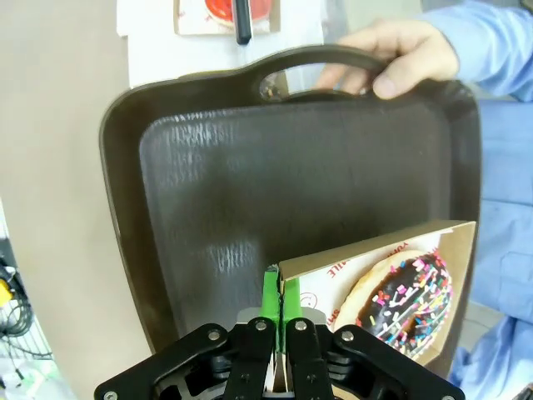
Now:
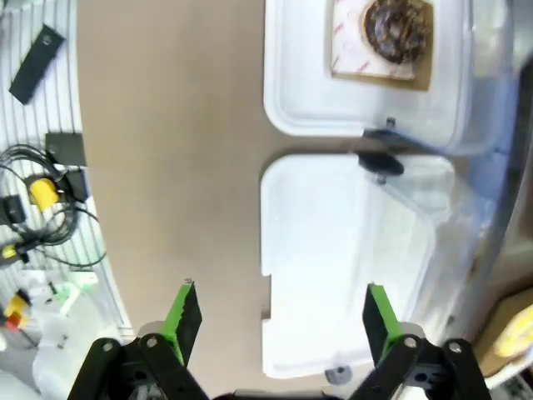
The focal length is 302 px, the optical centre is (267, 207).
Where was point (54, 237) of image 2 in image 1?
[15, 329]
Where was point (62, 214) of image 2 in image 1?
[18, 309]
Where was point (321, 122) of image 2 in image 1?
hidden
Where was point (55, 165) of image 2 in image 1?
[6, 268]
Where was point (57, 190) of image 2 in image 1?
[10, 289]
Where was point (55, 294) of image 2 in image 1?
[22, 379]
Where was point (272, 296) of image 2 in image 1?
hidden
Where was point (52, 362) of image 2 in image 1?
out of view
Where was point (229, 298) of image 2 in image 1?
hidden
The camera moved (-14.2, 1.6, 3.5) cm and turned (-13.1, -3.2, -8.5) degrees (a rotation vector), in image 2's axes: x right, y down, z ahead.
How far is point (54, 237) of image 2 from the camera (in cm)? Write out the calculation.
Match in image 1: (15, 329)
Lens distortion: too large to triangulate
Depth by eye ≈ 53.8 cm
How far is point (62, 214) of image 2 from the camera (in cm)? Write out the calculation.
Match in image 1: (18, 309)
Lens distortion: too large to triangulate
Depth by eye ≈ 52.1 cm
